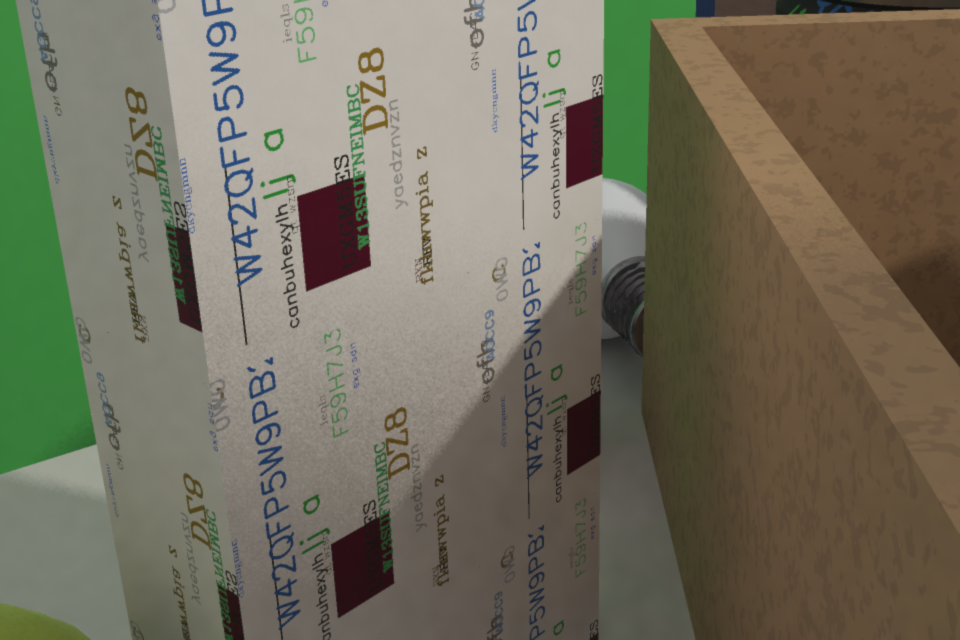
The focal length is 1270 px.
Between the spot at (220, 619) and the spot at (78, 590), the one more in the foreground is the spot at (220, 619).
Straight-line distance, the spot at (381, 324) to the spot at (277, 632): five centimetres.
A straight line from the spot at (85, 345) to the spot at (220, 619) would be five centimetres long.
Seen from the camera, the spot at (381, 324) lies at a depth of twenty-one centimetres.
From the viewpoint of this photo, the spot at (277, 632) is twenty-one centimetres away.
